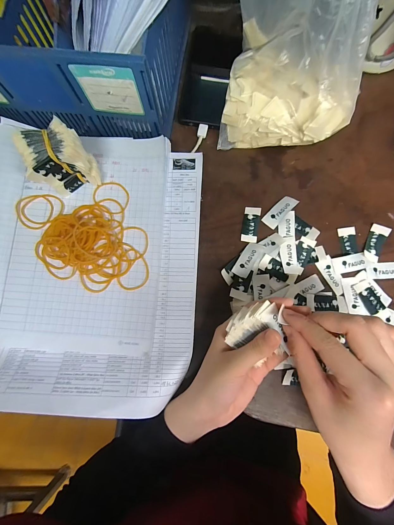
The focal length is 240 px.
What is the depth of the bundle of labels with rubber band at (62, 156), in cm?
25.0
